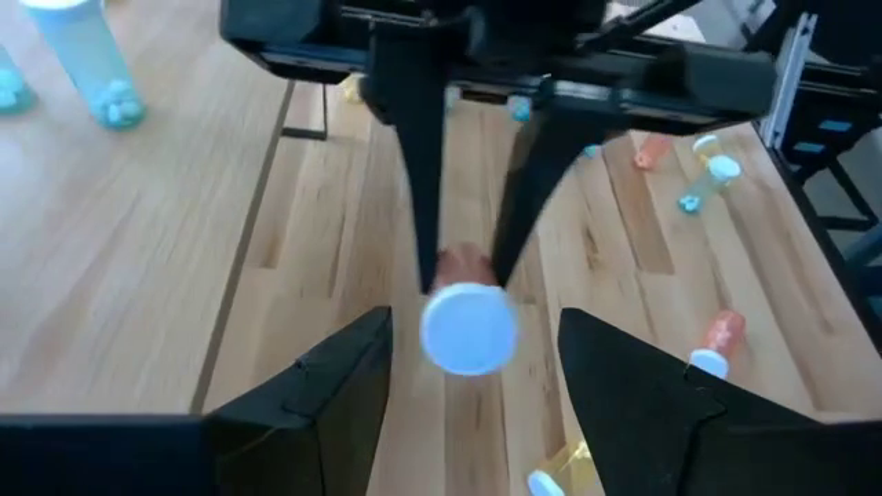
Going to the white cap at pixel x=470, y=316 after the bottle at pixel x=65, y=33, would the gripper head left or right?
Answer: Right.
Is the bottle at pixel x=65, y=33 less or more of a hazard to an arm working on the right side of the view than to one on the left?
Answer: Less.
